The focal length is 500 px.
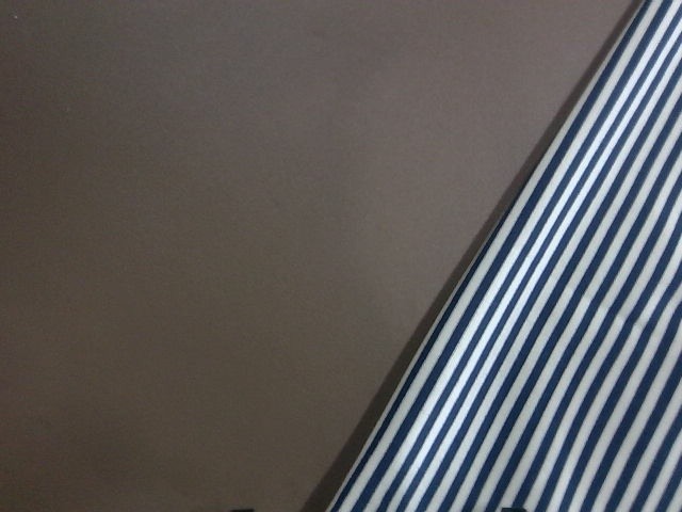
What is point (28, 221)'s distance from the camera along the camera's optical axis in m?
0.177

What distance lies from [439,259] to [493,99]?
0.063m

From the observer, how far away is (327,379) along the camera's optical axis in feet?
0.547

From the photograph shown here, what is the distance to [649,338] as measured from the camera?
0.535 ft

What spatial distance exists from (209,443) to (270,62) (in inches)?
5.38

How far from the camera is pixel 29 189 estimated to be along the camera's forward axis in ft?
0.586

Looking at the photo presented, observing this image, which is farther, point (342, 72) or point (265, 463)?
point (342, 72)

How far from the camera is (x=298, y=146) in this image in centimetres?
17.9

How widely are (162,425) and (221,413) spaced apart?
20 mm

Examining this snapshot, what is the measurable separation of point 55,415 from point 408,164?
148 mm

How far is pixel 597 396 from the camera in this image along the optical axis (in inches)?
6.34

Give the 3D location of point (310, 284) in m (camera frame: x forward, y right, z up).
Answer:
(0.172, -0.011, -0.009)

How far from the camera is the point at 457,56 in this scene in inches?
7.21

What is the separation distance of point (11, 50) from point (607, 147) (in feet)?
0.734

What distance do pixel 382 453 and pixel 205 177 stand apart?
4.44 inches

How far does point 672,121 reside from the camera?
175 mm

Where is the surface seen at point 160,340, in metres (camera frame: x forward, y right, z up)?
(0.169, -0.062, -0.028)

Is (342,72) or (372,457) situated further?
(342,72)

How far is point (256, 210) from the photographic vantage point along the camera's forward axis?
6.92 inches

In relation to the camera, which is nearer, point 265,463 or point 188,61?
point 265,463

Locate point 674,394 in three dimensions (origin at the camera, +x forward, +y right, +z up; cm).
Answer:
(16.0, 10.8, -4.4)
